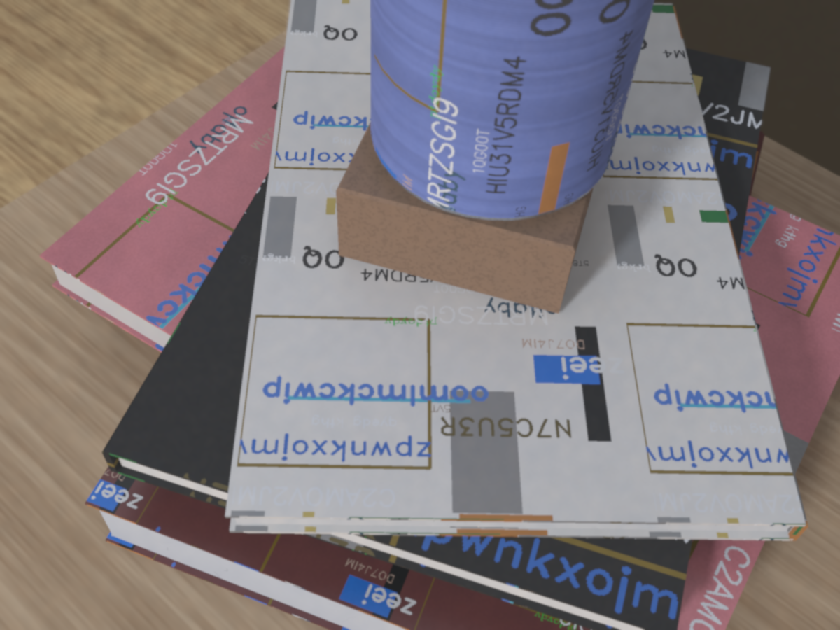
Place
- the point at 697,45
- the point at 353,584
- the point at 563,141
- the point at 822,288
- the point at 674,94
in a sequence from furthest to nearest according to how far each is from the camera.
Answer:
the point at 697,45
the point at 674,94
the point at 822,288
the point at 353,584
the point at 563,141

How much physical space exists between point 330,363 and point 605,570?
0.087m

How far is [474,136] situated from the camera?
0.725ft

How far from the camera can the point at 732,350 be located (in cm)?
26.1

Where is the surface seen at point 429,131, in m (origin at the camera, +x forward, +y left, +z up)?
(0.226, -0.002, 0.043)

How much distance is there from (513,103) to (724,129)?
14.4cm

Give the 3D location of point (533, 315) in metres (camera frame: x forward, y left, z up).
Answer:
(0.266, -0.031, 0.000)

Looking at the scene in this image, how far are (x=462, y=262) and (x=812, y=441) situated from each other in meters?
0.143

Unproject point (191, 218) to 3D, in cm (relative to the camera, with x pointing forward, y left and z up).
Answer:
(31.0, 7.4, 3.1)

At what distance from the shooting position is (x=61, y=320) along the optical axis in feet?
1.099

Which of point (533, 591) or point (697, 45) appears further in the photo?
point (697, 45)

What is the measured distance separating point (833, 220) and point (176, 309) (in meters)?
0.254

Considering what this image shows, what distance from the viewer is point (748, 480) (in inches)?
9.37

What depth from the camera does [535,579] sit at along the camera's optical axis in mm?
231

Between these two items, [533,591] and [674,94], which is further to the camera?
[674,94]

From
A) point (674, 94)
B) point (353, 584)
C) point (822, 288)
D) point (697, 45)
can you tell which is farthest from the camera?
point (697, 45)

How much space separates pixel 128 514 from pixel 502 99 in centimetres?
15.2

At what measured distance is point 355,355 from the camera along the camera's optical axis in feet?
0.838

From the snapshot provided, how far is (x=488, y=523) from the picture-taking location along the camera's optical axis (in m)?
0.235

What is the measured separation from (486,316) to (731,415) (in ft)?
0.227

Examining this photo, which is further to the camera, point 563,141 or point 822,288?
point 822,288

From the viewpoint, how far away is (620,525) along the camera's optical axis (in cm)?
23.6

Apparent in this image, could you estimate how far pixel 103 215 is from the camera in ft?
1.014
